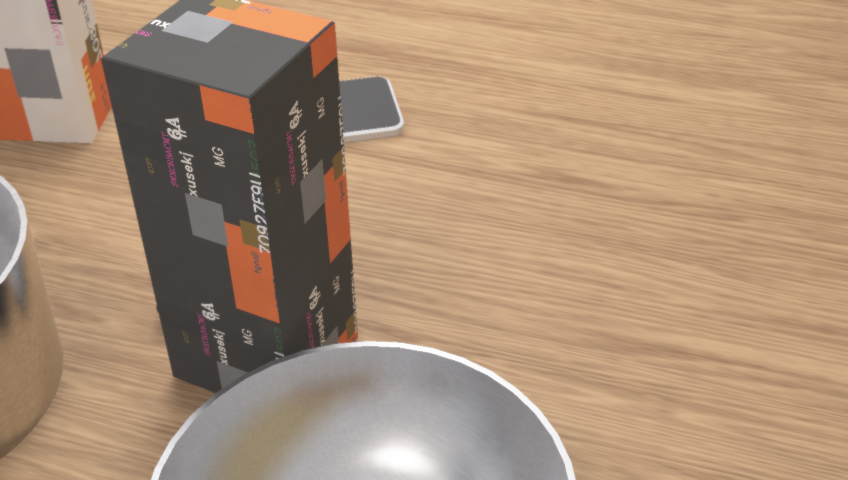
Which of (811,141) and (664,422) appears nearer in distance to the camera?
(664,422)

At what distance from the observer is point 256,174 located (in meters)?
0.49

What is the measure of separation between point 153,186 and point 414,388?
0.522 ft

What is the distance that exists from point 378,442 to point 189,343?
11.3 centimetres

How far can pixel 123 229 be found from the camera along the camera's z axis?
714 mm

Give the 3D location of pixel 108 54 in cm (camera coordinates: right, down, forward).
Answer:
(-13.6, -8.0, 48.8)

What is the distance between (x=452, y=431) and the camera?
1.808ft

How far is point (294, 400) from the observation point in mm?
553

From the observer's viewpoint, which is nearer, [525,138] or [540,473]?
[540,473]

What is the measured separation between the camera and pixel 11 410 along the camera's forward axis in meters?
0.57

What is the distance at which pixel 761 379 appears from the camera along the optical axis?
607 millimetres

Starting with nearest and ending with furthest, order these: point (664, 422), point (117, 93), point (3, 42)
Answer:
point (117, 93) < point (664, 422) < point (3, 42)

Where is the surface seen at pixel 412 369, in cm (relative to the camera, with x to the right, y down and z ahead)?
(-0.6, 6.4, 55.5)

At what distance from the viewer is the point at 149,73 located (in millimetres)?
479

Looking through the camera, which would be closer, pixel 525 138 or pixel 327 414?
pixel 327 414

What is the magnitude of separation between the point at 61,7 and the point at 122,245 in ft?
0.53

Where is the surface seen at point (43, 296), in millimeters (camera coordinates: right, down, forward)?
(-199, 29, 590)

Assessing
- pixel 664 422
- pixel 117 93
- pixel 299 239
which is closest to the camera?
pixel 117 93

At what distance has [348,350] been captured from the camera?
554mm

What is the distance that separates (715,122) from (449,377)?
0.35 meters

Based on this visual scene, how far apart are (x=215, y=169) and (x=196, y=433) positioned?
123 millimetres

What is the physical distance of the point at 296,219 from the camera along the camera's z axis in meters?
0.53

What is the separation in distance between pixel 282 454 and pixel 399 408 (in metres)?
0.06
